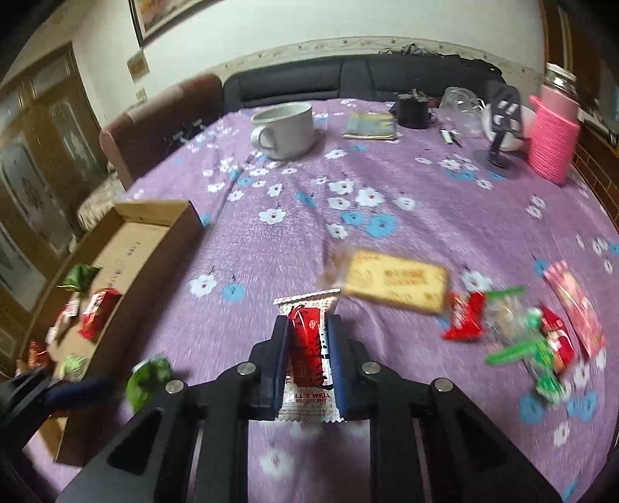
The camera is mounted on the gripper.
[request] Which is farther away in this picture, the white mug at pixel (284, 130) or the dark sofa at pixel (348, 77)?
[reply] The dark sofa
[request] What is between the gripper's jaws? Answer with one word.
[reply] Packet
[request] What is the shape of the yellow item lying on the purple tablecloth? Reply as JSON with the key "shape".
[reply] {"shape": "rectangular"}
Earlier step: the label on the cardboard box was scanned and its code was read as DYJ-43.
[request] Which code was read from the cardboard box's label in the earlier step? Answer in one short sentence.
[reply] The code read from the label was DYJ-43.
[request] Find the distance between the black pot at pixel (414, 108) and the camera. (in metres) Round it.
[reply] 0.31 m
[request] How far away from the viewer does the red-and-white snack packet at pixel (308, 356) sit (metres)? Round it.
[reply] 0.11 m
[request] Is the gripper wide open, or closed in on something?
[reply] Closed in on something
